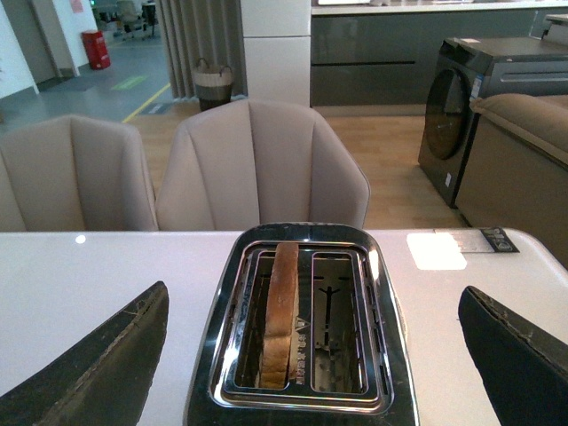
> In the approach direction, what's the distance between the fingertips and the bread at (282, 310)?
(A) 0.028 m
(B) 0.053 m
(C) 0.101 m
(C) 0.101 m
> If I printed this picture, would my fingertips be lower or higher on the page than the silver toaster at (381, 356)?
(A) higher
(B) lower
(A) higher
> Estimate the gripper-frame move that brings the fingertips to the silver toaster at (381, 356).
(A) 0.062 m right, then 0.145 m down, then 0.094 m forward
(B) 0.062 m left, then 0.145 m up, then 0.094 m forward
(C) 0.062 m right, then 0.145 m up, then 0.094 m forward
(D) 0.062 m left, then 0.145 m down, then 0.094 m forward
(A) 0.062 m right, then 0.145 m down, then 0.094 m forward
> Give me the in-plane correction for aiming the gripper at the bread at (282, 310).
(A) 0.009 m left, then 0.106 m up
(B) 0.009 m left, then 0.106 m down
(B) 0.009 m left, then 0.106 m down
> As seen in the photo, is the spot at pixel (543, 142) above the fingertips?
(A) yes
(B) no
(A) yes
